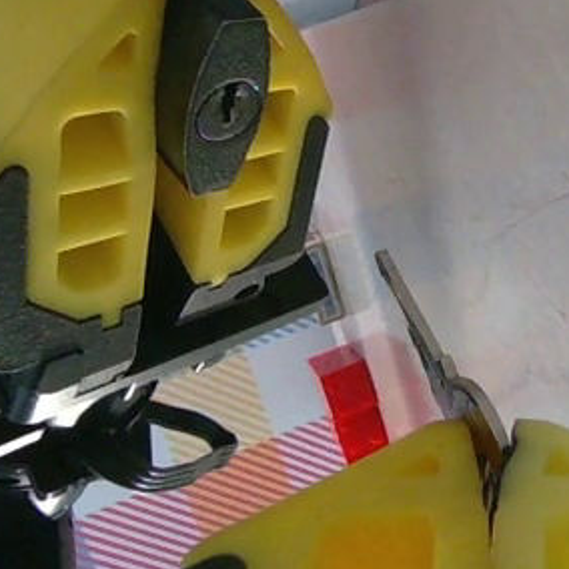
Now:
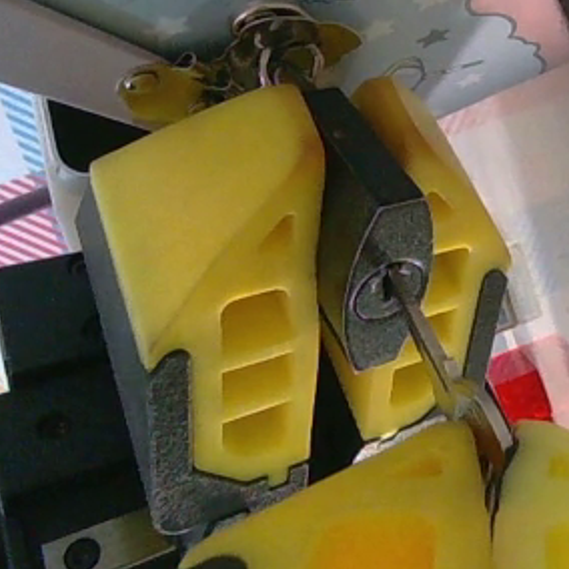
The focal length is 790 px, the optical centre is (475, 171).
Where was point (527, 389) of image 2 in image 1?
[355, 379]
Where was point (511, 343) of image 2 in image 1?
[341, 339]
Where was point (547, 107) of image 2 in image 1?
[365, 53]
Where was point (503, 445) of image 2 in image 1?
on the gripper
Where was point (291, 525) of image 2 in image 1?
on the gripper
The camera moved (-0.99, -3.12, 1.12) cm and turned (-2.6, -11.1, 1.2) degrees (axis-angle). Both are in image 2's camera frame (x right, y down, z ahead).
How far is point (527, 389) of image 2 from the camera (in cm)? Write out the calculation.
Match in image 1: (355, 379)
Lens distortion: small
With the camera's turn undone = (355, 379) rotated by (2.6, 11.1, -1.2) degrees = (513, 340)
Disparity in y = 340 − 389 = -49 px
Pixels from centre = 340 − 171 = 169 px
Depth = (focal length × move down − pixels from centre × move ahead) / disparity = (790 × (-3.12) − 169 × 1.12) / (-49) = (-2464.8 − 189.28) / (-49) = -2654.08 / (-49) = 54.2 cm
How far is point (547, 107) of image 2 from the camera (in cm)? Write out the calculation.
Match in image 1: (365, 53)
Lens distortion: small
With the camera's turn undone = (365, 53) rotated by (2.6, 11.1, -1.2) degrees = (516, 18)
Disparity in y = 18 − 107 = -89 px
Pixels from centre = 18 − 171 = -153 px
Depth = (focal length × move down − pixels from centre × move ahead) / disparity = (790 × (-3.12) − (-153) × 1.12) / (-89) = (-2464.8 − (-171.36)) / (-89) = -2293.44 / (-89) = 25.8 cm
